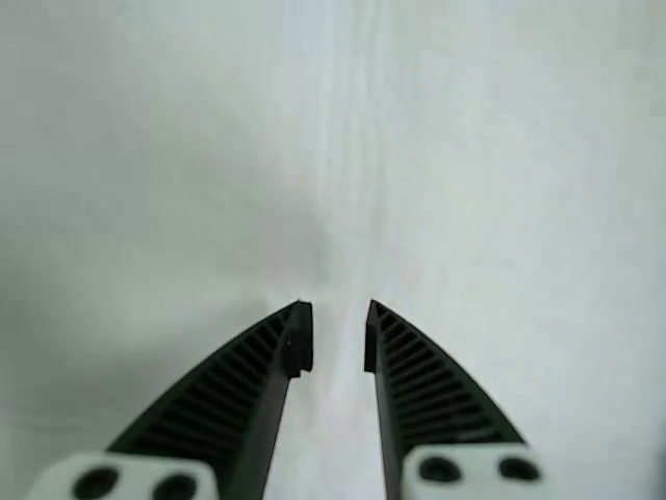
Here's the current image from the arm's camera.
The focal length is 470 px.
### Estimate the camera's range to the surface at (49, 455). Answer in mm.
The surface at (49, 455) sits about 161 millimetres away.

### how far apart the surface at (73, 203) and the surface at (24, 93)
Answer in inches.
roughly 1.3 inches

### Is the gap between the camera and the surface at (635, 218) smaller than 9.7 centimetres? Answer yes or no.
no

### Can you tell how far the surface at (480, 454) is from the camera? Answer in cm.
It's 7.5 centimetres away.

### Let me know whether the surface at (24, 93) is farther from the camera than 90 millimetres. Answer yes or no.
yes

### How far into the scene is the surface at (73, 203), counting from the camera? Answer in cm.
The depth is 14.0 centimetres.

